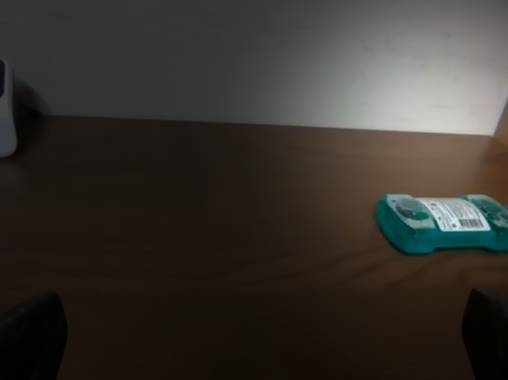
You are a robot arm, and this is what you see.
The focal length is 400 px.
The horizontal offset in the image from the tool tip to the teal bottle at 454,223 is 19.6 centimeters to the right.
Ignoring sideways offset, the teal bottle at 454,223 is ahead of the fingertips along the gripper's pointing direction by 27.3 centimeters.
